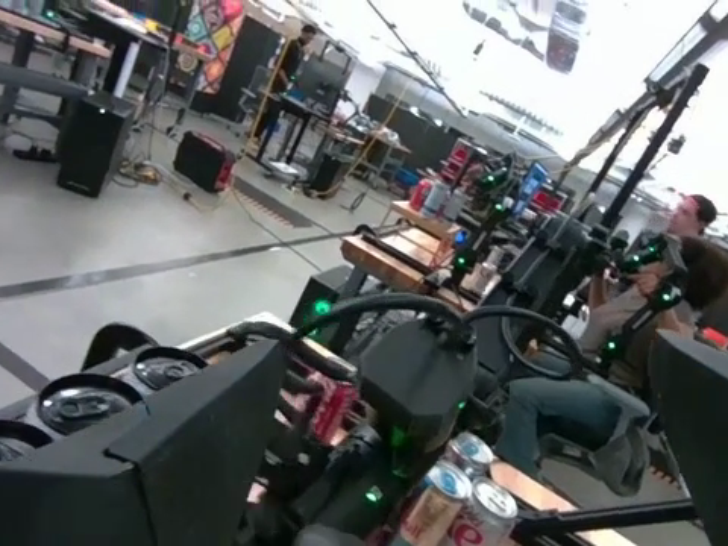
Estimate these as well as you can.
which is deeper the spot at (372,55) or the spot at (64,211)
Reply in plain English. Answer: The spot at (372,55) sits farther back.
how much deeper in the frame is the spot at (349,37) than the spot at (690,455)
Reply in plain English. Answer: Estimated 5.26 metres.
How much farther from the camera is the spot at (487,108) than the spot at (299,498)? Reply in plain English. Answer: Close to 4.79 metres.
How far does the spot at (231,216) lie from the point of view of this shot? Reply in plain English. Answer: I'd estimate 4.20 metres.
The spot at (487,108) from the spot at (372,55), distance? Reply in plain English. Answer: It comes to 1.39 metres.
